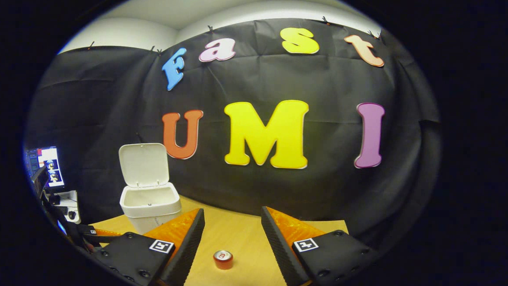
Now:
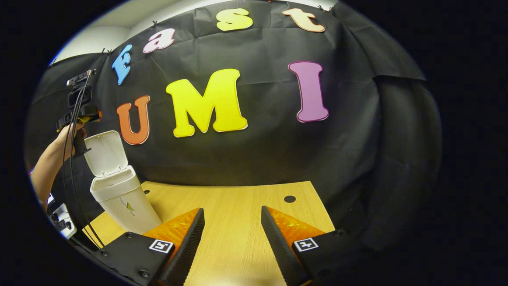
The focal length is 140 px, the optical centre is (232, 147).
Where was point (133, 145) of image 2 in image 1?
[174, 158]
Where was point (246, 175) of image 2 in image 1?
[289, 211]
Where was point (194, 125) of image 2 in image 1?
[250, 156]
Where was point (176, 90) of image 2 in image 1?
[236, 112]
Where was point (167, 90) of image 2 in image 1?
[226, 111]
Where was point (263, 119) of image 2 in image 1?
[322, 160]
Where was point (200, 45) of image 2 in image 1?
[265, 65]
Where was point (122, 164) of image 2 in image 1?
[162, 179]
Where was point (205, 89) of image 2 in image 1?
[270, 119]
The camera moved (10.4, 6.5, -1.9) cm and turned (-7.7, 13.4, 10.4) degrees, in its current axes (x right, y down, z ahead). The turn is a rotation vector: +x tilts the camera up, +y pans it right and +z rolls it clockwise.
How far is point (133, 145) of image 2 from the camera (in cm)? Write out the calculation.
In image 1: (174, 158)
Lens distortion: too large to triangulate
Depth ~ 67.3 cm
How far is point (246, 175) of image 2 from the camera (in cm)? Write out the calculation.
In image 1: (289, 211)
Lens distortion: too large to triangulate
Depth ~ 64.8 cm
